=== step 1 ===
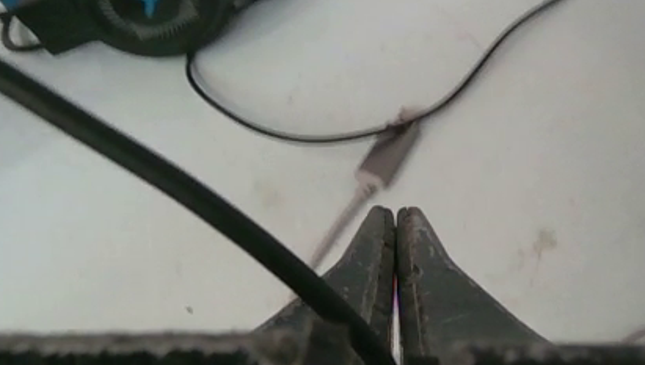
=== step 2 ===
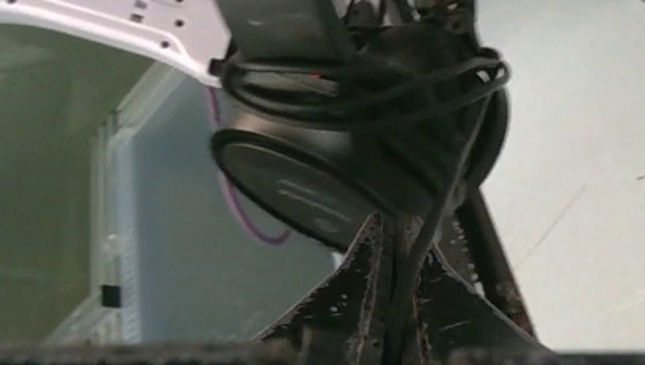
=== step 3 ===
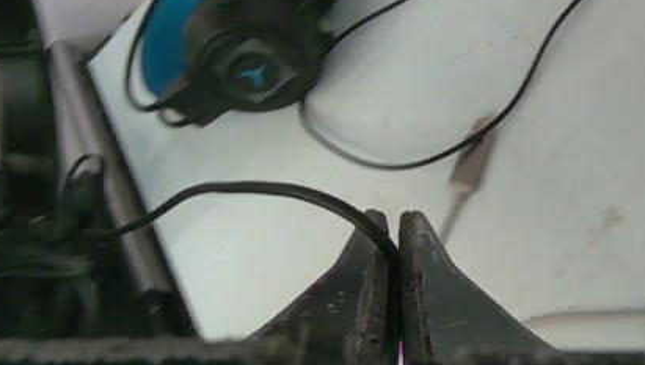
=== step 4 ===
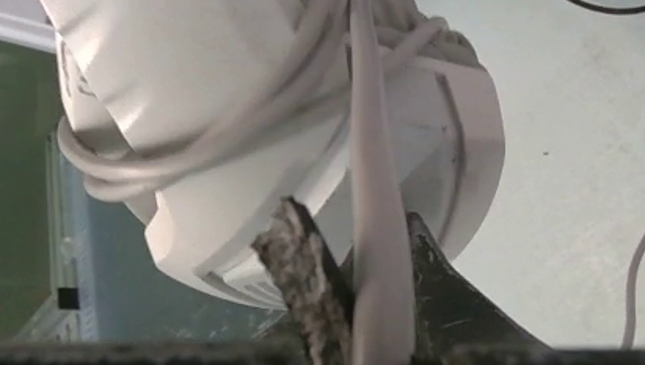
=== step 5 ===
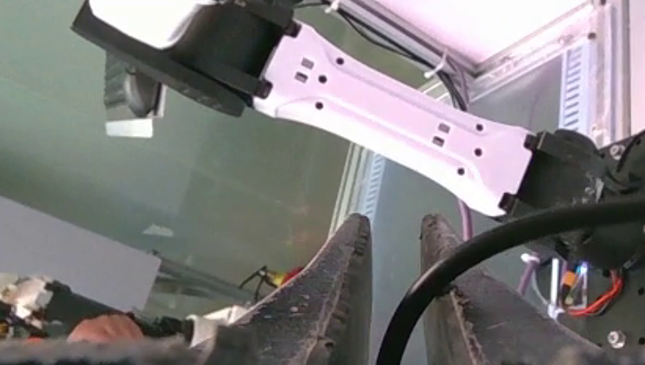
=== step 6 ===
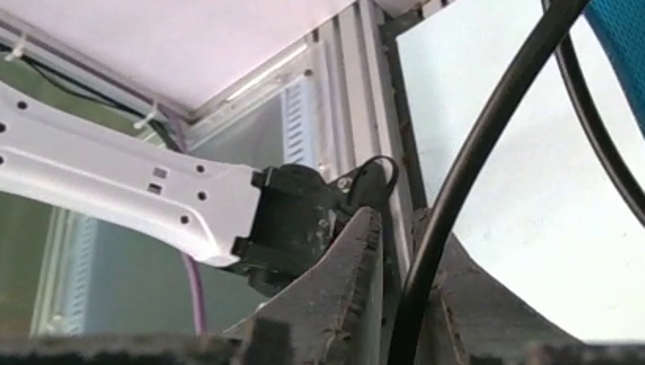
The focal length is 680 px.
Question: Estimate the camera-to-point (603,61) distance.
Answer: 492mm

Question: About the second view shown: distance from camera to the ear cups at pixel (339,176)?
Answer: 170mm

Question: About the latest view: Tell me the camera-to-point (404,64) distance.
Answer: 640mm

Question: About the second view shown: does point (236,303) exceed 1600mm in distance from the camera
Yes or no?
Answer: no

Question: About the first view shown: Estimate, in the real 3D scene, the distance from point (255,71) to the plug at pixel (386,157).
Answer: 115mm

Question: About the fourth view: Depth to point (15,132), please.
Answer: 1466mm

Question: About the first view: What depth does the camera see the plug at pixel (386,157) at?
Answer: 350mm

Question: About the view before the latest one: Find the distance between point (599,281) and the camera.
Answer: 554mm

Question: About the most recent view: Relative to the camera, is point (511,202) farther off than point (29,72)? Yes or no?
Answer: no

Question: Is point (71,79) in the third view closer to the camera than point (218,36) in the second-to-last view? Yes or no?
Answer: no

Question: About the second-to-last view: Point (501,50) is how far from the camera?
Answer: 842mm

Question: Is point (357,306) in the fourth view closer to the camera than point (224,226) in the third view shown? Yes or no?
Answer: yes

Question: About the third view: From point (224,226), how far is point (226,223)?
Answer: 3mm

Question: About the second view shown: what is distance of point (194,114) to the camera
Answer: 861mm

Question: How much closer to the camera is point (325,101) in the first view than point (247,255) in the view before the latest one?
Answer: 1846mm

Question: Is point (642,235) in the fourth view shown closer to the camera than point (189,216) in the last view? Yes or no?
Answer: yes

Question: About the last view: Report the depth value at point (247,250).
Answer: 451mm

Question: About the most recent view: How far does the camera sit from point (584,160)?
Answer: 473mm

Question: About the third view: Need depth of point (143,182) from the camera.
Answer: 608mm

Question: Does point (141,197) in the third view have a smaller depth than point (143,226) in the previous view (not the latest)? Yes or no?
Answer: yes

